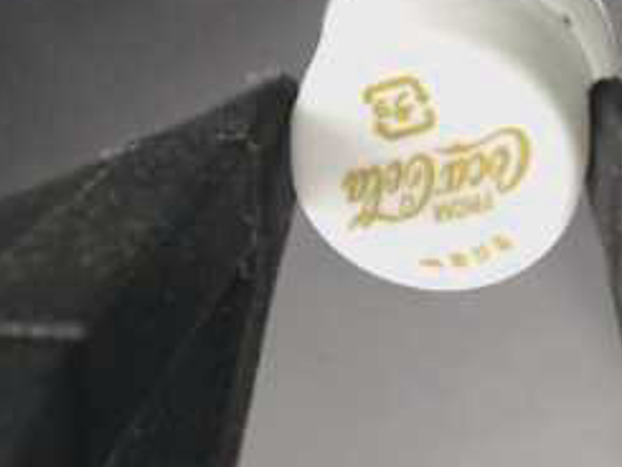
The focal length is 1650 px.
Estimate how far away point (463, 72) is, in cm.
15.8
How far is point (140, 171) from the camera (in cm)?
12.1
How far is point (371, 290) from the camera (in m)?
0.424
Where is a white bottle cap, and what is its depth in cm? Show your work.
Pixel: (445, 105)
Opposite edges: (309, 68), (587, 137)
Size in pixels = √((587 - 309)² + (137 - 68)²) = 286 px
Actual size ≈ 2.8 cm
Depth = focal length × actual size / size in pixels = 1650 × 2.8 / 286 = 16.2 cm
